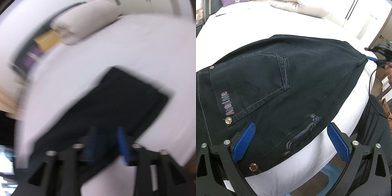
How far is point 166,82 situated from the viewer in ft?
0.57

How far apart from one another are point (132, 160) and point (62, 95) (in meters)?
0.40

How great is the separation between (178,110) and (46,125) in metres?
0.47

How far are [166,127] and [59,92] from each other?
45.0cm

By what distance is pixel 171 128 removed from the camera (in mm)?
124

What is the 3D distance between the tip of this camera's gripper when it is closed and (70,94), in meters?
0.28

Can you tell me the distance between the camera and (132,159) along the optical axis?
0.06 m

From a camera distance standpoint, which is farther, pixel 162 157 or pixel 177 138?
pixel 177 138

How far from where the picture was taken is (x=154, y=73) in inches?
8.21

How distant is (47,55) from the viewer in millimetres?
1360

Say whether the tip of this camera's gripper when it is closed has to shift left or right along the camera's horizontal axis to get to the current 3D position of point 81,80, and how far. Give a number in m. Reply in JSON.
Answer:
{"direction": "left", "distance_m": 0.083}

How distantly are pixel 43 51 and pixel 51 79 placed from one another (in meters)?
1.19

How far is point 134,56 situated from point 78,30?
0.74m

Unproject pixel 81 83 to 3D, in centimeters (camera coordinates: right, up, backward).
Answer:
(-6.8, 5.8, -37.0)

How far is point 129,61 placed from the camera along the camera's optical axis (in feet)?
0.94

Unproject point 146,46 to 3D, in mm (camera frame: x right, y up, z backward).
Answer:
(182, 208, -288)

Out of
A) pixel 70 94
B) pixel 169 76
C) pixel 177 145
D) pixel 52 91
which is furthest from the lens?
pixel 52 91

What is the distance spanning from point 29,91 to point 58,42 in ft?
3.23

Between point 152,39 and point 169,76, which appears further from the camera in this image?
point 152,39

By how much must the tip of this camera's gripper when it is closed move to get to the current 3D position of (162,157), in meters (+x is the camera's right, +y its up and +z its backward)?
(0.038, -0.002, 0.076)

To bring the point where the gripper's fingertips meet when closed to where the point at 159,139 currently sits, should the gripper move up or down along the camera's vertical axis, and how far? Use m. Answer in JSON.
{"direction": "down", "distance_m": 0.029}

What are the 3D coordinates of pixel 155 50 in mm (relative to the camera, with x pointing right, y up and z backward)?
(195, 172, -249)

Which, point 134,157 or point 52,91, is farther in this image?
point 52,91

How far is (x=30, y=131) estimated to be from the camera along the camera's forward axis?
468 mm

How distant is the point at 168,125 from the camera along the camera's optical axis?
13.0 centimetres

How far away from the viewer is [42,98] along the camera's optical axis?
1.888 feet

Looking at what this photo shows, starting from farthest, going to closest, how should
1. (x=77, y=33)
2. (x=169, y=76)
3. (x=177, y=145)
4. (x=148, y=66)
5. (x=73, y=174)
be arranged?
(x=77, y=33)
(x=148, y=66)
(x=169, y=76)
(x=177, y=145)
(x=73, y=174)
